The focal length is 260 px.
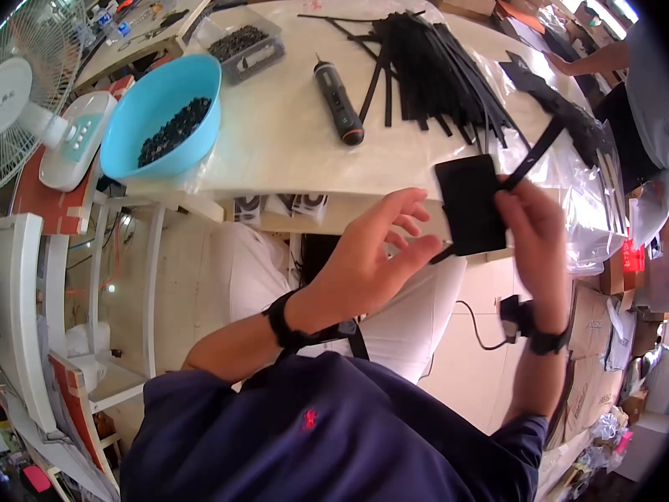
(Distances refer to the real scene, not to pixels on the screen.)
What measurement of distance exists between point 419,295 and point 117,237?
5.020 feet

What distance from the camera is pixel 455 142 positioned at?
0.355 meters

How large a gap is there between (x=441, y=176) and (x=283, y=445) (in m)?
0.284

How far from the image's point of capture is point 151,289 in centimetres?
87.7

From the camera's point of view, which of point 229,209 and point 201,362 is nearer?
point 201,362

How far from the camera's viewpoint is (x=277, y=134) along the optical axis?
34.8 centimetres

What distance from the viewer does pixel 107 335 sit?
0.966 meters

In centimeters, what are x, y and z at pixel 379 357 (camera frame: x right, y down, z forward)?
(9.7, 22.2, 49.9)

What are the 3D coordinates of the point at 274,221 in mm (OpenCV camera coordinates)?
(-166, -82, 693)

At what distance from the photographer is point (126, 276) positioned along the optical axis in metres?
1.124

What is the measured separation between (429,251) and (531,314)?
0.544 feet

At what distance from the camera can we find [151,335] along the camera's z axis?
2.819 feet

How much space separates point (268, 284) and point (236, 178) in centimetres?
28.1

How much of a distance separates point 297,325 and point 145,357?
1084 mm

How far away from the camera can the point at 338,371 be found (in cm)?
33.7

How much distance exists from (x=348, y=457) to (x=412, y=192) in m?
0.258

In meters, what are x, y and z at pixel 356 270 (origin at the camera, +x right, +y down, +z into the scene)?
(0.019, 0.016, 0.216)

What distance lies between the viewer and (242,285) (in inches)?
20.94

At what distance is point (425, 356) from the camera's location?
1.705ft
